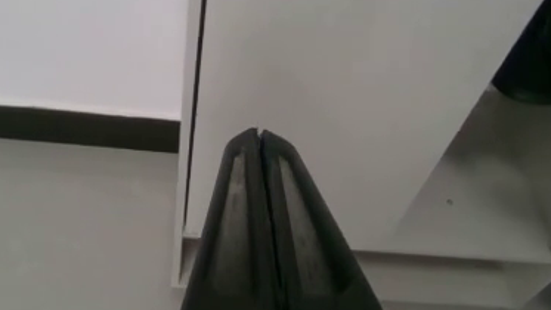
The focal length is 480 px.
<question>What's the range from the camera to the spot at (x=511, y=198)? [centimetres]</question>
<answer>It's 58.4 cm away.</answer>
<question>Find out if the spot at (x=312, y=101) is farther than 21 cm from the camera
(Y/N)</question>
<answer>Y</answer>
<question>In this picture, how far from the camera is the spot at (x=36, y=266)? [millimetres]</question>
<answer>Roughly 523 mm.</answer>
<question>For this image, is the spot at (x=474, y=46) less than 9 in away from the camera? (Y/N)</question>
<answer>N</answer>
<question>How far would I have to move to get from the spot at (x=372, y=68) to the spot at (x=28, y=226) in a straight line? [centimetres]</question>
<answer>Just about 44.8 cm.</answer>
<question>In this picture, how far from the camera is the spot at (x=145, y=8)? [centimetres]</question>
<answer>Somewhere near 53.0 cm.</answer>
